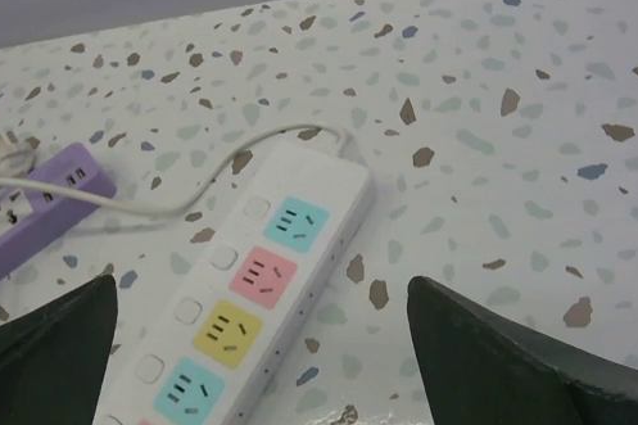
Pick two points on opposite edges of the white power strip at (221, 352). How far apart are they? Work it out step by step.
Real span ≈ 7.8 cm
Edges: (160, 317), (267, 379)
Apparent span = √((267 − 160)² + (379 − 317)²) = 124 px
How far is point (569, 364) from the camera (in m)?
0.082
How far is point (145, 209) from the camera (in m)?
0.403
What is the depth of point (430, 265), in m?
0.330
